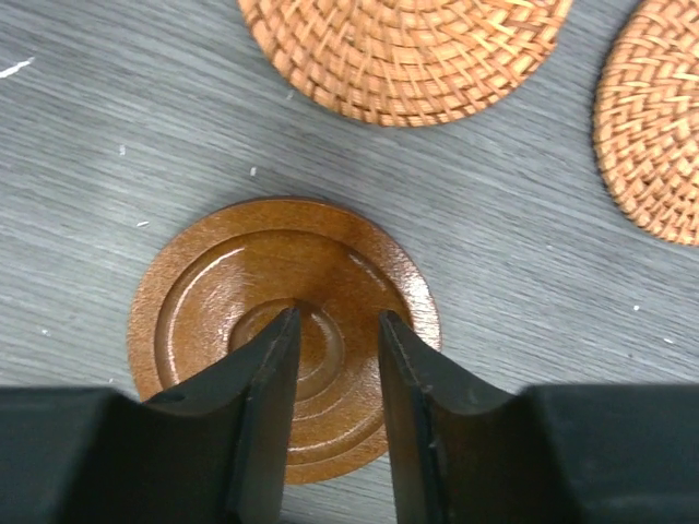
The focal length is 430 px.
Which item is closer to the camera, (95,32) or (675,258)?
(95,32)

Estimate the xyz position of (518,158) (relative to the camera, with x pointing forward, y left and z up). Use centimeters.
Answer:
(14.5, -5.9, 3.7)

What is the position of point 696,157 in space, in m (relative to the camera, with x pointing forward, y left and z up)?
(0.141, -0.117, 0.036)

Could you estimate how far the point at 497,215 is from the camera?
0.151 meters

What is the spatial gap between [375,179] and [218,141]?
53 mm

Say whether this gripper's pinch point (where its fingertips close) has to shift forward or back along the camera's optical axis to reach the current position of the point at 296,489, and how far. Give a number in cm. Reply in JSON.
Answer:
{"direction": "forward", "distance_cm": 3.1}

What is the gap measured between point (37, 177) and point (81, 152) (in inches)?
0.69

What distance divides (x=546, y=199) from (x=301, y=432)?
0.403ft

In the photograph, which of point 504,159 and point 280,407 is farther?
point 504,159

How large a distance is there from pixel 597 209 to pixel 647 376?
7.5 cm

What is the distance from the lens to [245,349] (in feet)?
0.339

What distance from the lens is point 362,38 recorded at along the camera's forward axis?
0.128m

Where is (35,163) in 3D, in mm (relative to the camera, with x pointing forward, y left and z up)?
(139, 101, 34)

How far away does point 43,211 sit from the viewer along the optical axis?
0.144 m

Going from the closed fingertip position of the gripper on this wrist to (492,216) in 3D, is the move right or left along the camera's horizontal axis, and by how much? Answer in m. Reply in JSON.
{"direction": "right", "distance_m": 0.054}

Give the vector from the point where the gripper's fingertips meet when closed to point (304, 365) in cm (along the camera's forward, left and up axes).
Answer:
(0.7, 1.2, -1.8)

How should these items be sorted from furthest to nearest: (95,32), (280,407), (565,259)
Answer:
(565,259), (95,32), (280,407)

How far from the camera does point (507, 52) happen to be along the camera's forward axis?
13.1 cm

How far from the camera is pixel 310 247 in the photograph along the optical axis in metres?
0.142

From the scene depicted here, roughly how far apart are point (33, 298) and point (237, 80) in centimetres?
10.6

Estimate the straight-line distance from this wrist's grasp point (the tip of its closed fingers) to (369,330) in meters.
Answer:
0.012

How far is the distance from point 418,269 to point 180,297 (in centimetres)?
8.3

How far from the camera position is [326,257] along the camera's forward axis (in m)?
0.143

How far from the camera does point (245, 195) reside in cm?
14.5

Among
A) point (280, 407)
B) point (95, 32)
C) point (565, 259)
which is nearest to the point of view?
point (280, 407)

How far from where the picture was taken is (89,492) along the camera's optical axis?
0.033 m

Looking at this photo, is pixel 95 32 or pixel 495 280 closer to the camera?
pixel 95 32
